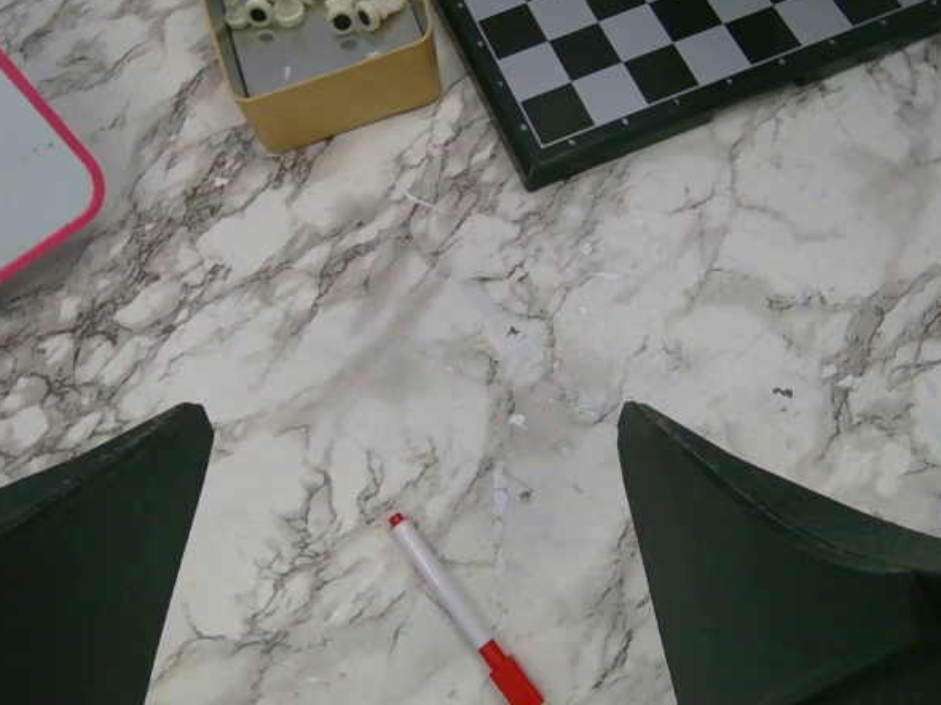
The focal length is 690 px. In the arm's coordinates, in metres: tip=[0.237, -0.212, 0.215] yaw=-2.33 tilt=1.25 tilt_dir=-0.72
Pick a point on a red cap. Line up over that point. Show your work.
Red cap: pixel (501, 669)
Going straight down, the gripper lands at: (467, 519)
Offset right in the image: about 0.015 m
Offset up in the image: about -0.066 m
Image right, in the arm's axes = (cos(yaw), sin(yaw)) = (cos(-2.33), sin(-2.33)) = (-0.688, -0.725)
Image up, in the arm's axes = (-sin(yaw), cos(yaw)) = (0.725, -0.688)
Move = offset right * image right + offset up * image up = 0.015 * (-0.688, -0.725) + (-0.066) * (0.725, -0.688) = (-0.058, 0.035) m
Target = tip + move = (0.237, -0.212) + (-0.058, 0.035) = (0.179, -0.177) m
Length of the move = sqrt((-0.058)^2 + 0.035^2) = 0.068 m
Already lined up (within 0.02 m)? 0.068 >= 0.02, so no
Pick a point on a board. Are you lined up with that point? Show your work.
Board: pixel (619, 34)
Going straight down, the gripper lands at: (467, 519)
Offset right in the image: about 0.094 m
Offset up in the image: about 0.266 m
Image right, in the arm's axes = (cos(yaw), sin(yaw)) = (cos(-2.33), sin(-2.33)) = (-0.688, -0.725)
Image up, in the arm's axes = (-sin(yaw), cos(yaw)) = (0.725, -0.688)
Move = offset right * image right + offset up * image up = 0.094 * (-0.688, -0.725) + 0.266 * (0.725, -0.688) = (0.128, -0.251) m
Target = tip + move = (0.237, -0.212) + (0.128, -0.251) = (0.365, -0.463) m
Length of the move = sqrt(0.128^2 + (-0.251)^2) = 0.282 m
Lined up (within 0.02 m)? 0.282 >= 0.02, so no
